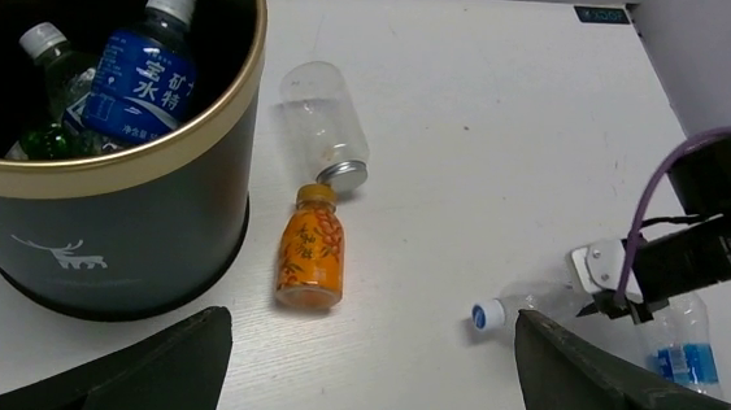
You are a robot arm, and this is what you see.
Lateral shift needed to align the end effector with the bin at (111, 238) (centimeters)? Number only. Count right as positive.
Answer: -15.9
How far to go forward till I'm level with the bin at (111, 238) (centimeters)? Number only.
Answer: 11.7
